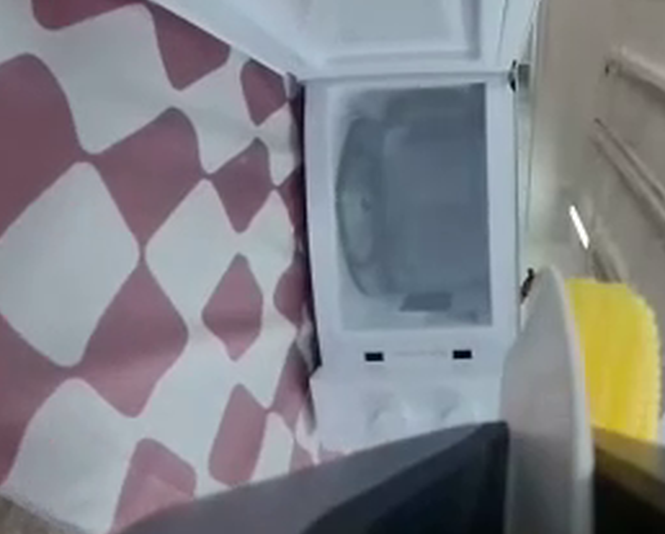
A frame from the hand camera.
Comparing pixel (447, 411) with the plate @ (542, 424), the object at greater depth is pixel (447, 411).
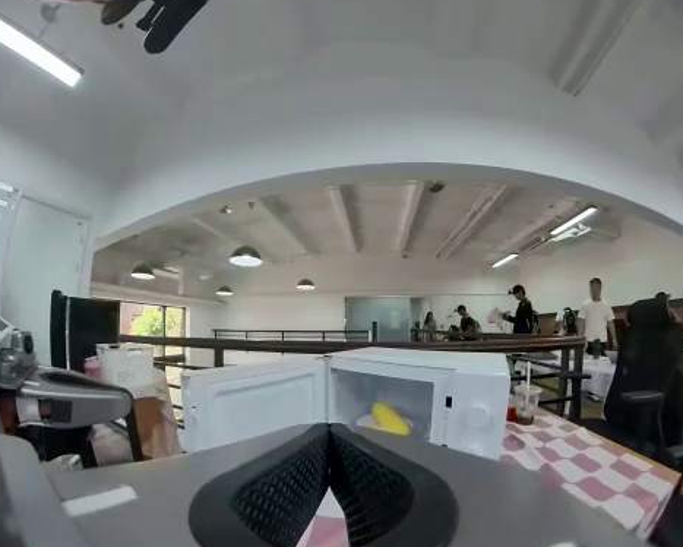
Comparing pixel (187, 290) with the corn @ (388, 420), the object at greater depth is pixel (187, 290).
